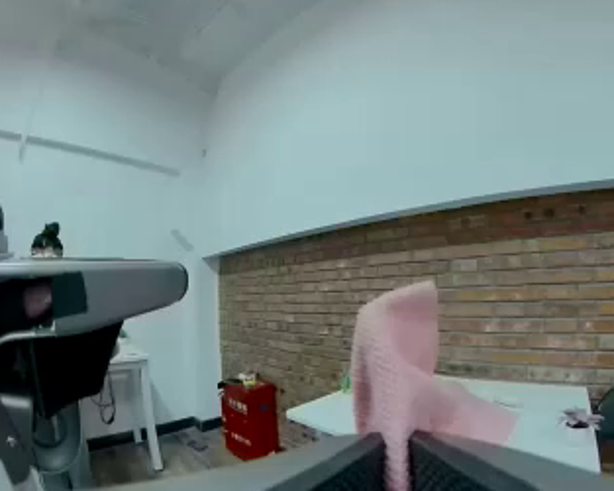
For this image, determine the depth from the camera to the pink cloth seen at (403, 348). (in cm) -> 11.3 centimeters
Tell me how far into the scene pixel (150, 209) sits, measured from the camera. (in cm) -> 250.9 centimeters
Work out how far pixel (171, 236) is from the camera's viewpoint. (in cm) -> 258.6 centimeters
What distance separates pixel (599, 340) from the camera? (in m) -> 0.607 meters
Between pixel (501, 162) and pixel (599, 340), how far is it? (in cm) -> 70.4 centimeters
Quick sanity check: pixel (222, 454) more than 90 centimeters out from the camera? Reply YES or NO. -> YES
